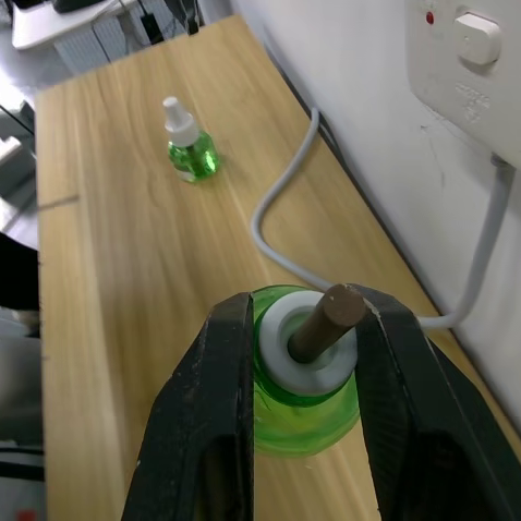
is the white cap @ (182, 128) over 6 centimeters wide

no

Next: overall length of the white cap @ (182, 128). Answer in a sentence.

It comes to about 4.2 centimeters.

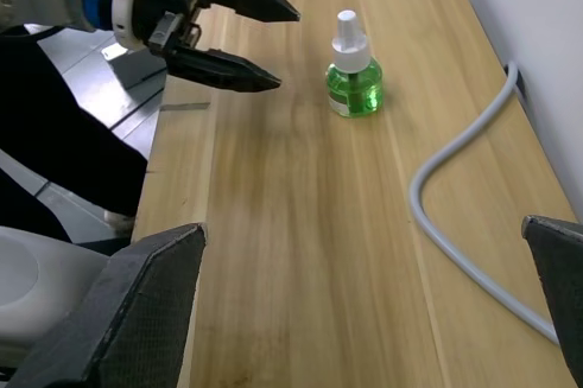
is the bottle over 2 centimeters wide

yes

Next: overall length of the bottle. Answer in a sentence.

It comes to about 7.6 centimeters.

